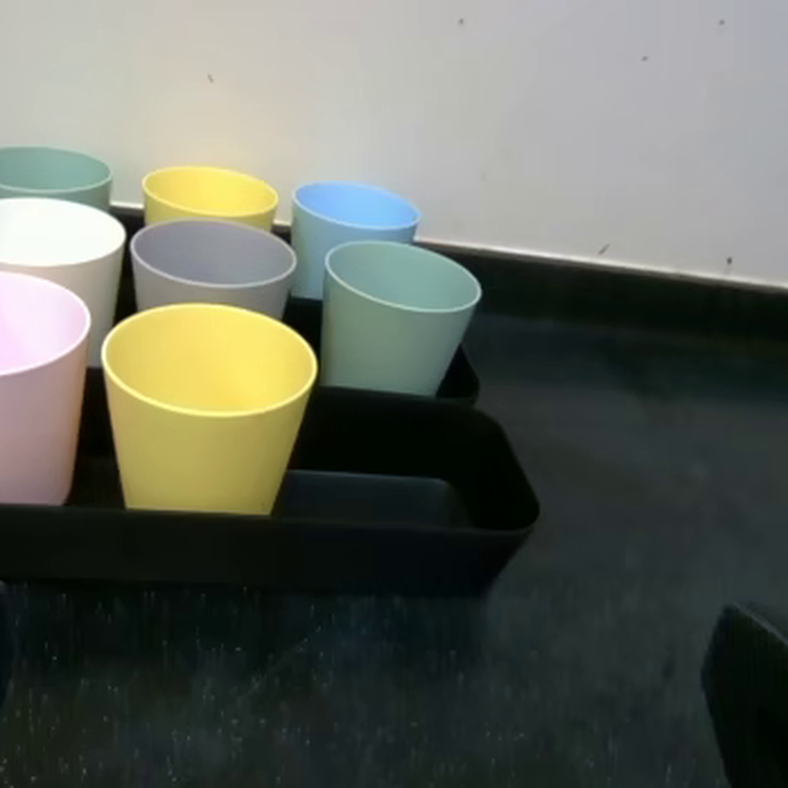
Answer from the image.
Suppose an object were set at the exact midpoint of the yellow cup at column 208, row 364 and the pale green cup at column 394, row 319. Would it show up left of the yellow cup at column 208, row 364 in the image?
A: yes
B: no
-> B
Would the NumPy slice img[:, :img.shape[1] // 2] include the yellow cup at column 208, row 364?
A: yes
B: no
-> A
